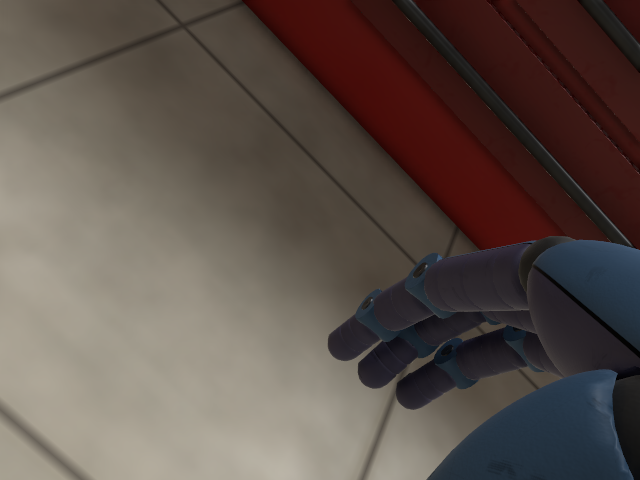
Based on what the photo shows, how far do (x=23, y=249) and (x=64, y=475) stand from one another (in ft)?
0.717

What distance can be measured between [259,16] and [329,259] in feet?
1.702

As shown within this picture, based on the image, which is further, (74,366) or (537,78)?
(537,78)

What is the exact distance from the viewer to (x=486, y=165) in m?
1.042

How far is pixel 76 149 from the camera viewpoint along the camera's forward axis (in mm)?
653

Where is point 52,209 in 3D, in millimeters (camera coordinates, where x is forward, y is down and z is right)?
(595, -32, -283)

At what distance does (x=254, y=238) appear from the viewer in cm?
76.0

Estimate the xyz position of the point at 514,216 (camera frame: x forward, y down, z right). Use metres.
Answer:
(1.074, -0.045, 0.371)

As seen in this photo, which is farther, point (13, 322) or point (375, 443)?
point (375, 443)

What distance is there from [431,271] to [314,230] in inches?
26.54

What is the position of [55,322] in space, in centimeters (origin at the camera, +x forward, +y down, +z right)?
(53.7, 7.9, -25.2)

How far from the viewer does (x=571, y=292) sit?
10.4cm

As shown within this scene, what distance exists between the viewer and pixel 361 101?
3.513ft

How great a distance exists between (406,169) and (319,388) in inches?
21.65

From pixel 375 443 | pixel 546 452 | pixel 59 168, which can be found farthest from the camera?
pixel 375 443

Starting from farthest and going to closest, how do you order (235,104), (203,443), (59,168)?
(235,104) > (59,168) > (203,443)

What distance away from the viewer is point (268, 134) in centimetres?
89.8

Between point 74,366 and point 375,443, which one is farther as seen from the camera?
point 375,443

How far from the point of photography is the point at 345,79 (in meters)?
1.060

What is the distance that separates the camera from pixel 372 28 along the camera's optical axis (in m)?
0.992

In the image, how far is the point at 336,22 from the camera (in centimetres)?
101.0

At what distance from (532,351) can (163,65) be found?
767mm
